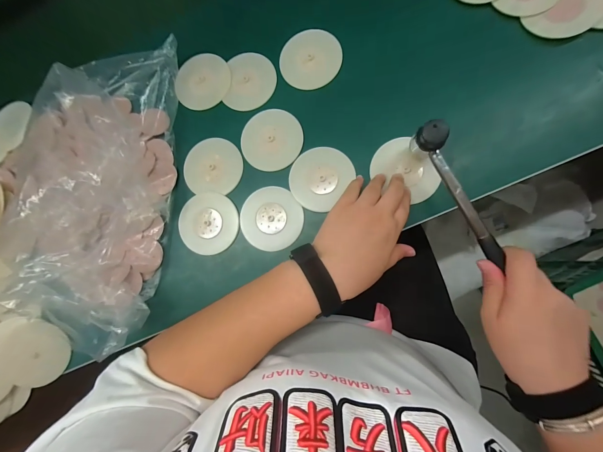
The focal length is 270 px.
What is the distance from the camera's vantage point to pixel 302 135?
1.208 ft

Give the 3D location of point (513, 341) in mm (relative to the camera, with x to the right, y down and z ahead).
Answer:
(202, 110, 257)

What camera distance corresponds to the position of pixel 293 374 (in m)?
0.218

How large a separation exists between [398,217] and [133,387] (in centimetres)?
29.8

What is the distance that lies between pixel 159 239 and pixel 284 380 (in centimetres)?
26.5

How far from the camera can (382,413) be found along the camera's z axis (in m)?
0.203

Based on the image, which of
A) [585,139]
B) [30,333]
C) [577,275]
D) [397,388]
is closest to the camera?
[397,388]

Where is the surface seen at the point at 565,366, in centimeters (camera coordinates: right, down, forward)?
(22.9, 12.2, 23.4)

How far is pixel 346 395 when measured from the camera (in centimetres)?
20.9

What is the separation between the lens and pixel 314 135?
0.423 meters

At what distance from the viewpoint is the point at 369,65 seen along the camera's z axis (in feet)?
1.348

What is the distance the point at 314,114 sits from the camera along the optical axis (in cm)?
41.6

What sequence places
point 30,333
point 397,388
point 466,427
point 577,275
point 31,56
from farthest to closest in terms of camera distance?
point 577,275
point 31,56
point 30,333
point 397,388
point 466,427

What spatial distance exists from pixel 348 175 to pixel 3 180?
0.501m

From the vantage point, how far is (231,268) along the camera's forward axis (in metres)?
0.370

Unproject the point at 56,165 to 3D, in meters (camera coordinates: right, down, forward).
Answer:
(-0.344, -0.086, 0.380)

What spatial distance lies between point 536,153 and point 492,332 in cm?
22.6

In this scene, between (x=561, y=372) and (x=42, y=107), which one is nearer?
(x=561, y=372)

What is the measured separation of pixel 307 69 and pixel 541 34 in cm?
29.9

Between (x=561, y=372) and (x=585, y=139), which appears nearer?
(x=561, y=372)

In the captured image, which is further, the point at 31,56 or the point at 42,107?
the point at 31,56

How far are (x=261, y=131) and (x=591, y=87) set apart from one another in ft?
1.350

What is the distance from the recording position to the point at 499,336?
26.4 centimetres
